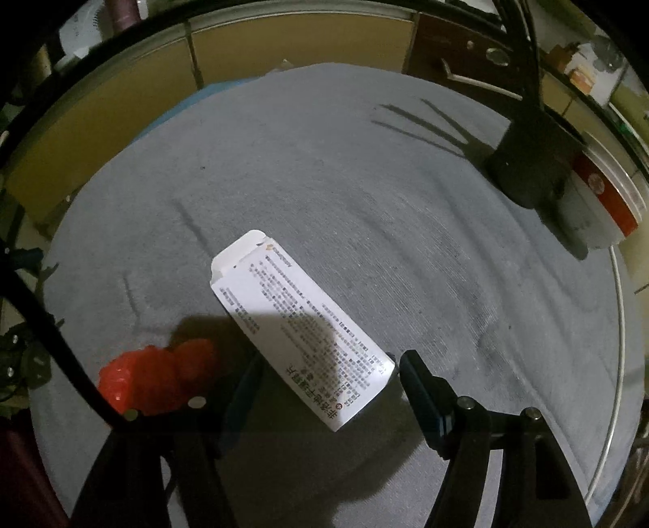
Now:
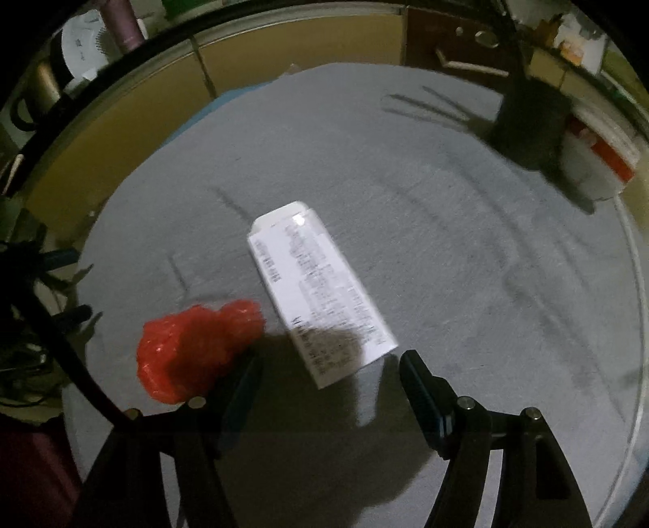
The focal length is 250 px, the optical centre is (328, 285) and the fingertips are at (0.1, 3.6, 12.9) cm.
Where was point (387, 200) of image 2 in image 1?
[360, 233]
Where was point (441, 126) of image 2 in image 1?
[434, 148]
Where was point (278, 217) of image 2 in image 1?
[236, 246]
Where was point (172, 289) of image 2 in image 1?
[125, 313]
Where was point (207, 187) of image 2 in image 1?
[168, 199]
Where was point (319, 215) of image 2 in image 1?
[280, 245]
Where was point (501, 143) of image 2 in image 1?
[498, 174]
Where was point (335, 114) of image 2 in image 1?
[319, 122]
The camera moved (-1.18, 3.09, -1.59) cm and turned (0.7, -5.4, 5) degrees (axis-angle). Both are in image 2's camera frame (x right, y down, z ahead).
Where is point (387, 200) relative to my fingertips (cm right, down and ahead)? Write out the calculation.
Match in image 1: (360, 233)
Lens distortion: too large to triangulate
Estimated depth ≈ 17.8 cm
Right of the camera ≈ 4.5 cm
Down from the camera ≈ -6.5 cm
From the fingertips = (right, down, depth) - fingertips = (4.5, -6.5, 17.8) - (0.1, 3.6, 12.9) = (4.4, -10.1, 4.9) cm
Between the fingers? no
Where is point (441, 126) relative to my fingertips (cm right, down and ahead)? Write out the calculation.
Match in image 1: (434, 148)
Lens distortion: too large to triangulate
Estimated depth ≈ 21.9 cm
Right of the camera ≈ 12.7 cm
Down from the camera ≈ -17.9 cm
From the fingertips = (right, down, depth) - fingertips = (12.7, -17.9, 21.9) - (0.1, 3.6, 12.9) = (12.6, -21.5, 9.0) cm
Between the fingers? no
